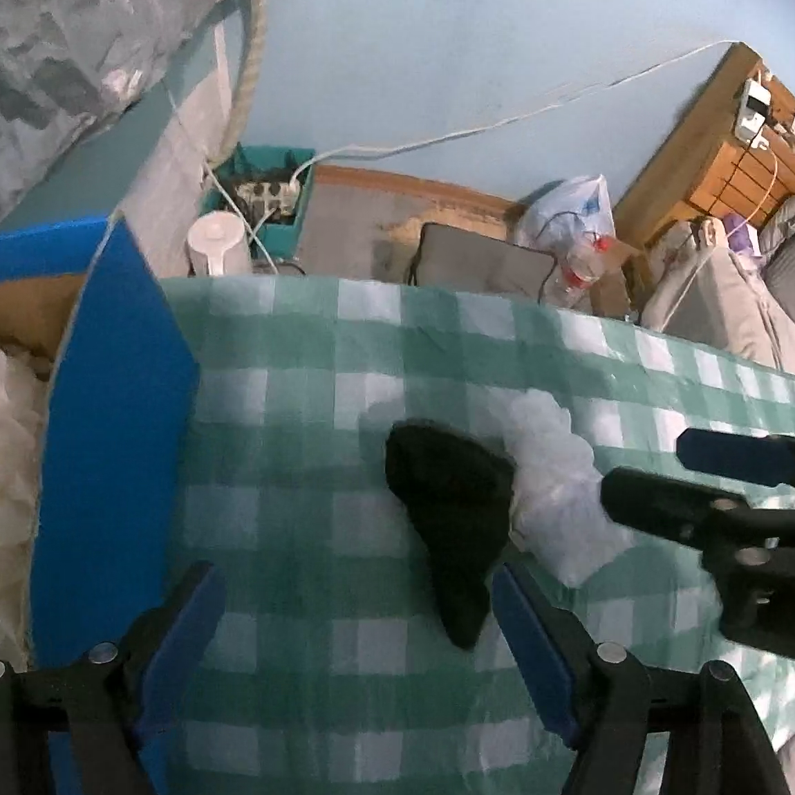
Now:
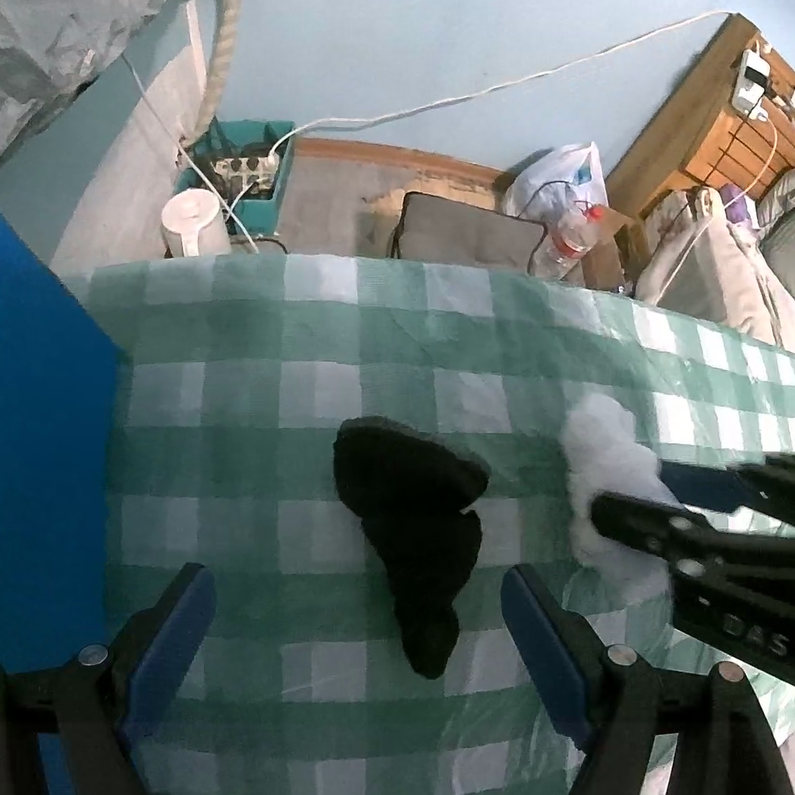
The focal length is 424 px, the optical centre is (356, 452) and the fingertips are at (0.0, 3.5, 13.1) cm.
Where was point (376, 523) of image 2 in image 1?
[421, 511]
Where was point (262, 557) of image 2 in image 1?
[315, 542]
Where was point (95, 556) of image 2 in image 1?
[161, 539]
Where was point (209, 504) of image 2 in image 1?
[269, 494]
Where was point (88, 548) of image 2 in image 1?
[157, 529]
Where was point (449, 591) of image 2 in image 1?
[481, 571]
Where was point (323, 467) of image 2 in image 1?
[373, 463]
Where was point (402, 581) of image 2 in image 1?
[442, 563]
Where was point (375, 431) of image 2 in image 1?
[422, 430]
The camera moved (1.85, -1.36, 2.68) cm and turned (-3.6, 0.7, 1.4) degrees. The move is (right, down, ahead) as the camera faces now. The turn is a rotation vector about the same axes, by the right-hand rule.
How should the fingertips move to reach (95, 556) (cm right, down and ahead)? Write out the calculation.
Same point in image 1: (161, 539)
Lens distortion: too large to triangulate
Estimated depth ~ 14.7 cm
Right of the camera ~ -10.7 cm
Down from the camera ~ 4.3 cm
From the fingertips = (right, down, depth) - fingertips = (-10.7, 4.3, 14.7) - (0.0, 3.5, 13.1) = (-10.7, 0.8, 1.6) cm
Between the fingers? no
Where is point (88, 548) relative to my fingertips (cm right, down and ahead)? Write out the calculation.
Same point in image 1: (157, 529)
Lens distortion: too large to triangulate
Estimated depth ~ 14.1 cm
Right of the camera ~ -10.7 cm
Down from the camera ~ 3.8 cm
From the fingertips = (right, down, depth) - fingertips = (-10.7, 3.8, 14.1) - (0.0, 3.5, 13.1) = (-10.7, 0.3, 1.0) cm
Between the fingers? no
